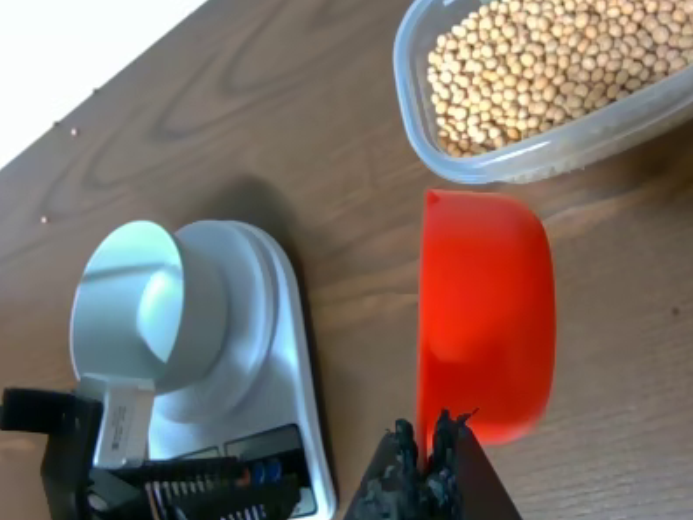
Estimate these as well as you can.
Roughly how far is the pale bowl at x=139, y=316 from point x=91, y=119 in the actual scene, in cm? about 29.8 cm
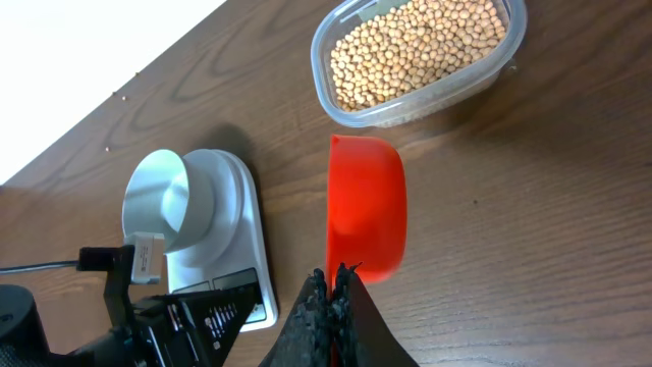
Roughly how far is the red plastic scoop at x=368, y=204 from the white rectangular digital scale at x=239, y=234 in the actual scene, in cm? about 28.0 cm
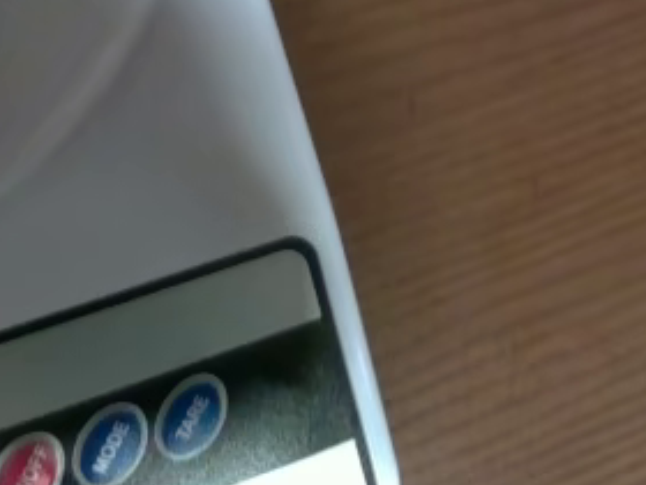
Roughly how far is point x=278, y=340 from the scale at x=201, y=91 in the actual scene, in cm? about 4.3 cm
